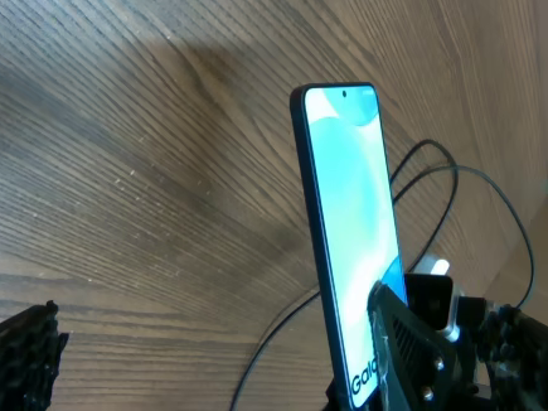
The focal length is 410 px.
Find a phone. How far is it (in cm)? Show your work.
Pixel: (335, 109)
Endpoints: (331, 85), (377, 373)
Apparent size = √((377 - 331)² + (373 - 85)²) = 292 px
Physical size ≈ 14.9 cm
Depth = focal length · physical size / apparent size = 410 · 14.9 / 292 = 20.9 cm
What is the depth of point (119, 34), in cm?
23.1
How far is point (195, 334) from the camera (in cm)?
36.8
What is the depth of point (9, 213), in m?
0.231
